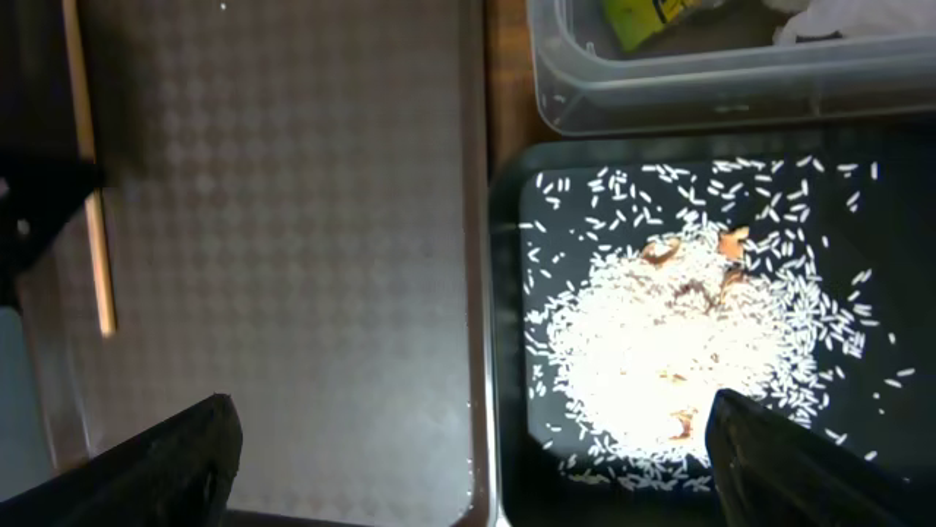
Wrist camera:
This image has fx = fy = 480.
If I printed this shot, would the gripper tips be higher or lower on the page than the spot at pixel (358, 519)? Higher.
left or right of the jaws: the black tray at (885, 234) Right.
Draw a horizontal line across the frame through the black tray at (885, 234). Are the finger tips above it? No.
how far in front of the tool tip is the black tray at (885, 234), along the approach 122mm.
